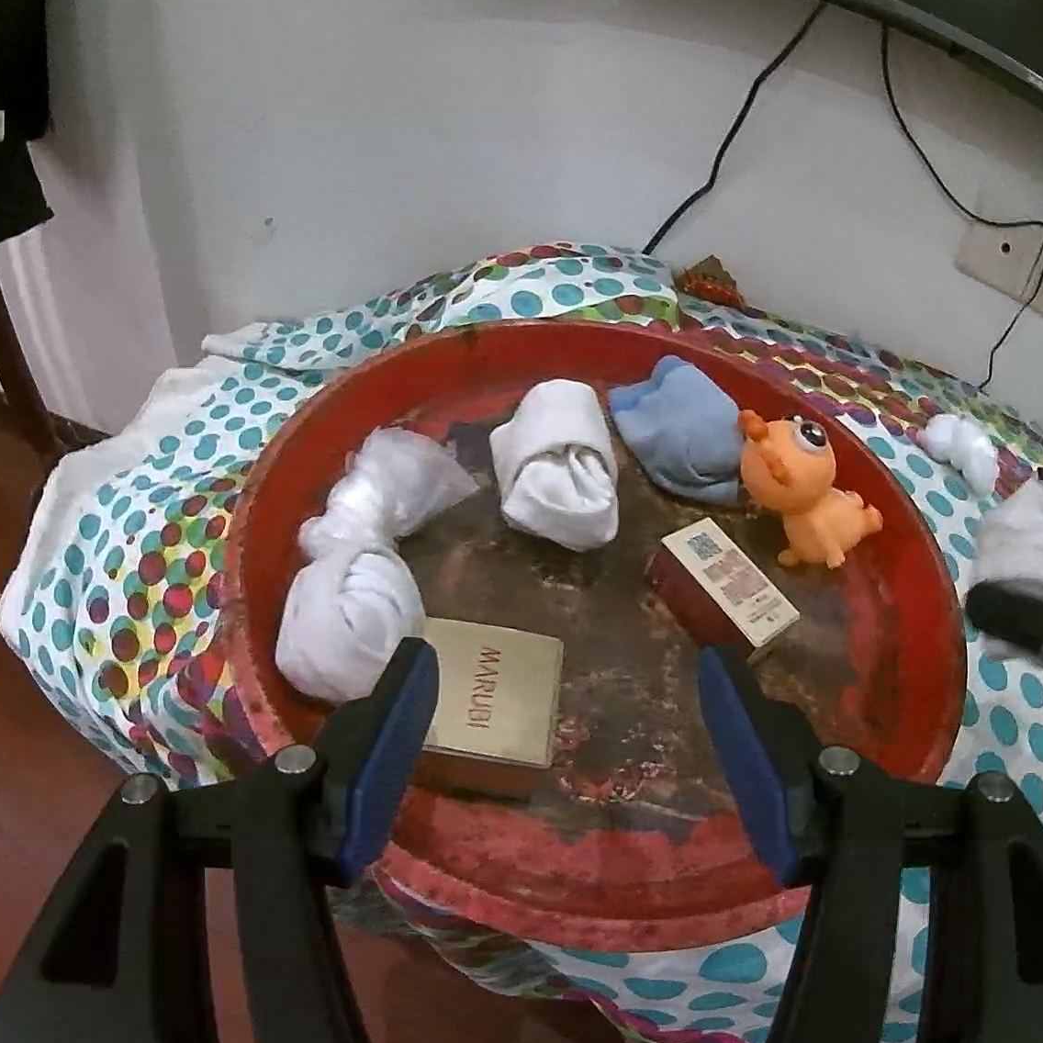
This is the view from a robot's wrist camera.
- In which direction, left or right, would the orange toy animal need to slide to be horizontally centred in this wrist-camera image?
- left
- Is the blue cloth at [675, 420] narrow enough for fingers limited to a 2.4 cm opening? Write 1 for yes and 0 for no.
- 0
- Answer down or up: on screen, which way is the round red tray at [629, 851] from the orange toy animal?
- down
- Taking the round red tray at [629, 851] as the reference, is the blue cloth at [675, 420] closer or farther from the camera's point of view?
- farther
